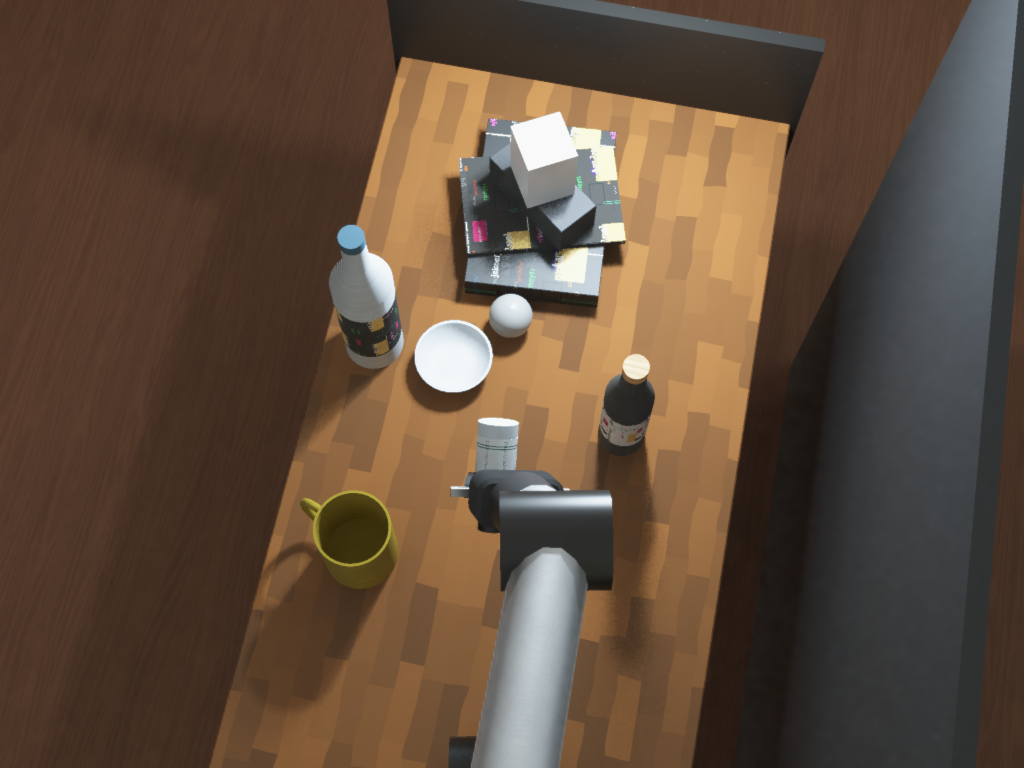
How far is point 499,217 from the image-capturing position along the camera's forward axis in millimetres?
1884

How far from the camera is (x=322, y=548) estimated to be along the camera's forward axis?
5.639ft

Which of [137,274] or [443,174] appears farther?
[137,274]

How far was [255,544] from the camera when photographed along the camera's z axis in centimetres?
267.0

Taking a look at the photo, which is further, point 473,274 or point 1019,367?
point 1019,367

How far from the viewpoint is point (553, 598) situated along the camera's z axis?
1.222m

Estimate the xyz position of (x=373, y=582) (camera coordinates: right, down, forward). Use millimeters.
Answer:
(-169, 242, 1736)

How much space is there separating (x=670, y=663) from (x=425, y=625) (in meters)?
0.300

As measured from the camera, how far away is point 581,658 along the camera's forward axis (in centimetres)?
172.1

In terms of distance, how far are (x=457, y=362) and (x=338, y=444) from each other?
187mm

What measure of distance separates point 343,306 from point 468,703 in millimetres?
496

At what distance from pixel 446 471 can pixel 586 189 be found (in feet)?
1.388

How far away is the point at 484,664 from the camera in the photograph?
1.718 meters

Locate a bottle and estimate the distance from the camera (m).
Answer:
(365, 302), 1.676 m

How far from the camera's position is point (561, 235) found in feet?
5.983

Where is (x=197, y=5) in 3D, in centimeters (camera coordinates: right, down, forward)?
(-68.5, -82.5, 310.6)

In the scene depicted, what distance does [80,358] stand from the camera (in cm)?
280.5

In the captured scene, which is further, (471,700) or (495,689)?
(471,700)
